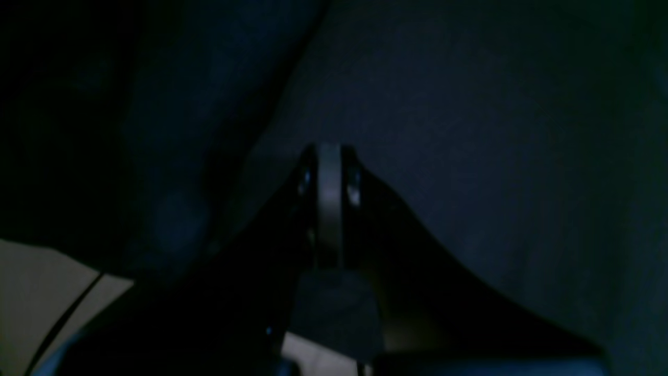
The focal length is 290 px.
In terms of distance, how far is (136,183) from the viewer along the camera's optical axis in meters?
0.157

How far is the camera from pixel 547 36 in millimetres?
165

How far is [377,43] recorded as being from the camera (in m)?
0.161

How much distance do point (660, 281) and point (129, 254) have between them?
361mm

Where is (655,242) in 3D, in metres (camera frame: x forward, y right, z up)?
(0.198, 0.226, -0.038)

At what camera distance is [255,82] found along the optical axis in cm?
15.3

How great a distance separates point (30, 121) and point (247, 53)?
0.403 feet

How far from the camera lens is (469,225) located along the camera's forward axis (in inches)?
7.38

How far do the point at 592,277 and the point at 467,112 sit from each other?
154mm

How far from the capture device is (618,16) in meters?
0.162

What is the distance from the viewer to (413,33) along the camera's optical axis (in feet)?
0.528

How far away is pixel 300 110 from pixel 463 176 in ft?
0.356

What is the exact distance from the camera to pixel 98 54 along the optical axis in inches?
5.86

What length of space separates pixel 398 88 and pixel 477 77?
47 millimetres

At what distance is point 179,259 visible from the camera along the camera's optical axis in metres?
0.170

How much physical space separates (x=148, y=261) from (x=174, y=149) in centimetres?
6.7

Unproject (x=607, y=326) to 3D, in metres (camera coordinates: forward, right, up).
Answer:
(0.213, 0.206, -0.105)

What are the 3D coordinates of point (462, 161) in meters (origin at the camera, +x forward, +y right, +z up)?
(0.178, 0.079, 0.017)
